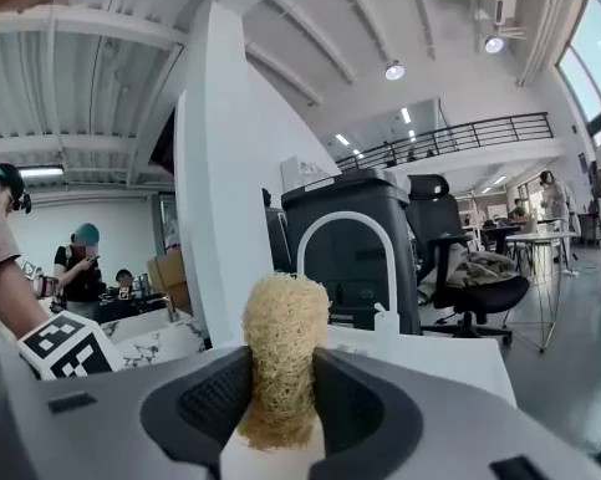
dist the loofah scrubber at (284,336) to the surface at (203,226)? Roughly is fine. around 62cm
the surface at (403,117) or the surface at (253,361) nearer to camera the surface at (253,361)
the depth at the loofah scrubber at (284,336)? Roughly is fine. around 9cm
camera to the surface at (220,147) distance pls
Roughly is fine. around 62cm
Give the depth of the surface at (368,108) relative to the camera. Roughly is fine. around 486cm
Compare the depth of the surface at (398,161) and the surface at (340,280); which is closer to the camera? the surface at (340,280)
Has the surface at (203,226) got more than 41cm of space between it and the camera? yes
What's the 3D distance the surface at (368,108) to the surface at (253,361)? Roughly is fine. around 651cm
